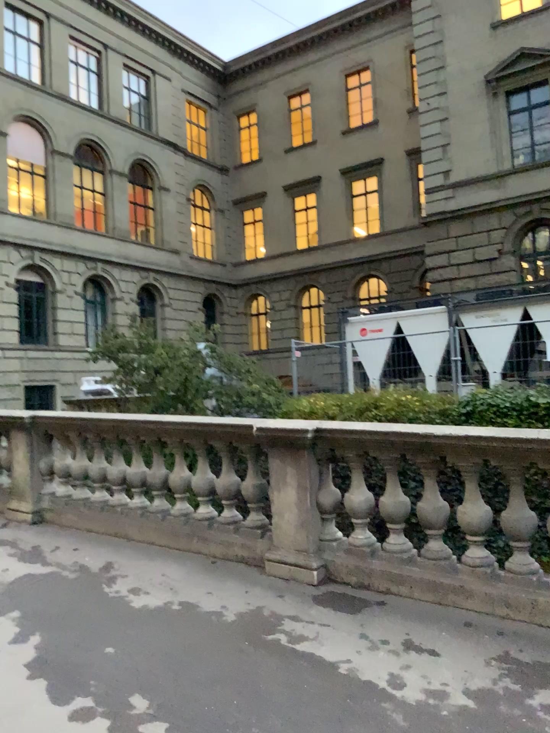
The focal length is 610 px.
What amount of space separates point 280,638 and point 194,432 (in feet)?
6.25

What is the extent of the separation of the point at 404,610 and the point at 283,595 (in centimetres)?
75

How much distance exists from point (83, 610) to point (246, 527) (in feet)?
4.57

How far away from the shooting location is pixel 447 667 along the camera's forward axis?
9.64ft

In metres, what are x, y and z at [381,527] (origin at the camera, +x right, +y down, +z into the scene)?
(0.70, 1.10, 4.00)

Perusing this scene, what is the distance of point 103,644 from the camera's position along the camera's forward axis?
3301mm

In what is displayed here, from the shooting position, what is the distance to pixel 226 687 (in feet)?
9.33

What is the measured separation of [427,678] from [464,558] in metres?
0.95

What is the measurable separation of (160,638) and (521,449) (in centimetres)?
226

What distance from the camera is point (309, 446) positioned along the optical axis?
13.8 feet

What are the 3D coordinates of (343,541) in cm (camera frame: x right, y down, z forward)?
(47, 122, 409)

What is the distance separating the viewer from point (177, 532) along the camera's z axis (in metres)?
4.95

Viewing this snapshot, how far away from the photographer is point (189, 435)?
487 cm

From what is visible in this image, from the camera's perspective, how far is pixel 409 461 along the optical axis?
151 inches

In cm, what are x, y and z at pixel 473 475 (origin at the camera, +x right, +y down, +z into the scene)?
(117, 69, 361)

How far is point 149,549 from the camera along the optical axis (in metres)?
4.93

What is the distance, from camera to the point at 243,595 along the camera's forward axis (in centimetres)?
390
